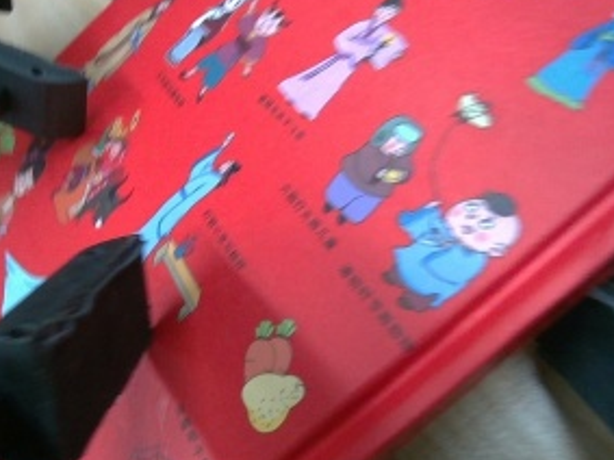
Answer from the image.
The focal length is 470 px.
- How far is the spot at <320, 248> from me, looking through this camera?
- Its depth is about 8.2 centimeters.
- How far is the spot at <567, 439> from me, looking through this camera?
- Its depth is about 9.6 centimeters.
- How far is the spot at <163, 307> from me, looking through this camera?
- Its depth is about 9.3 centimeters.
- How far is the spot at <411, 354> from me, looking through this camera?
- Its depth is about 6.8 centimeters.
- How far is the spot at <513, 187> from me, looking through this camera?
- Its depth is about 7.2 centimeters.
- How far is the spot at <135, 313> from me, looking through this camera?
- Its depth is about 8.2 centimeters.
